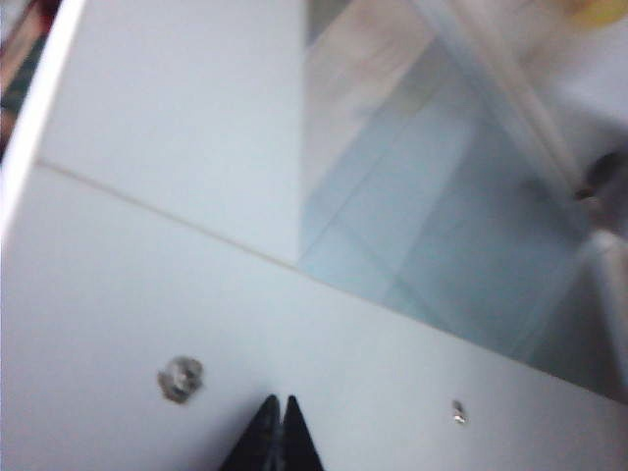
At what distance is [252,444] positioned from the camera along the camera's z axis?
0.261 feet

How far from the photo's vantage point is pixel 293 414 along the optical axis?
0.287ft
